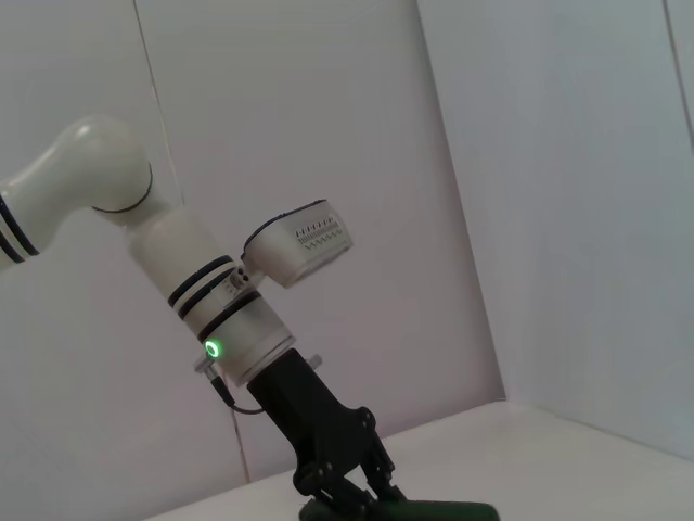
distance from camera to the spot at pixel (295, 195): 88.9 centimeters
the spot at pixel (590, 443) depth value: 76.6 centimeters
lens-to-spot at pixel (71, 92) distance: 78.6 centimeters
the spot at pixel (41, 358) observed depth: 78.5 centimeters
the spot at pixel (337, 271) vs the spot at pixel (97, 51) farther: The spot at pixel (337, 271)
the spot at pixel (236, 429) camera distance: 87.2 centimeters
